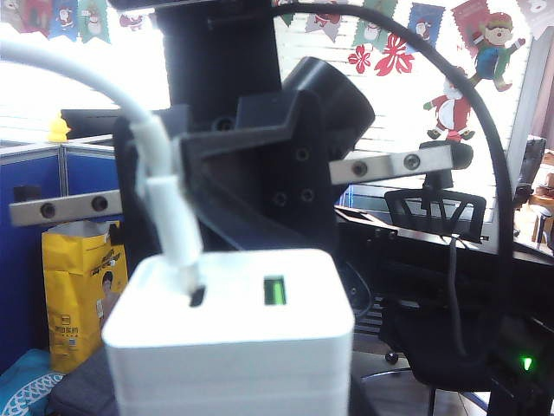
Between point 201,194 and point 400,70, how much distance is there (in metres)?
1.902

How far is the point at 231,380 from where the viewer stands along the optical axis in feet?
0.235

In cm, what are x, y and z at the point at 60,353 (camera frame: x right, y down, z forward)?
(-43.1, 27.7, 75.8)

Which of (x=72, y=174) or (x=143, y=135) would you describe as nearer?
(x=143, y=135)

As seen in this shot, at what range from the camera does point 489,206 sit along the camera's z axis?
1934 millimetres

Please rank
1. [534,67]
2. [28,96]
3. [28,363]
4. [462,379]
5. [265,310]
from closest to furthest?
[265,310]
[28,363]
[462,379]
[534,67]
[28,96]

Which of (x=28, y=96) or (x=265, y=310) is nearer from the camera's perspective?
(x=265, y=310)

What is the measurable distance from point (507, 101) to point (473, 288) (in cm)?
181.5

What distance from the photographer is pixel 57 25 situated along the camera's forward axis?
2.131 m

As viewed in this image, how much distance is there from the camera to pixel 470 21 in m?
1.676

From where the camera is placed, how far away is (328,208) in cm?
14.7

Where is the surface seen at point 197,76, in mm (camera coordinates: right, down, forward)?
(-37, -56, 167)

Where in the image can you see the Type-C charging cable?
[165, 195]

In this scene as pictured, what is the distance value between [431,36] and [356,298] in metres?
1.782

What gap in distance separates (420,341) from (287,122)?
5.386ft

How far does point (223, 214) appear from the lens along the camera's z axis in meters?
0.095

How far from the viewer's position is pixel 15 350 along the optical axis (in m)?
0.758

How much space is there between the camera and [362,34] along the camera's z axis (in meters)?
1.779
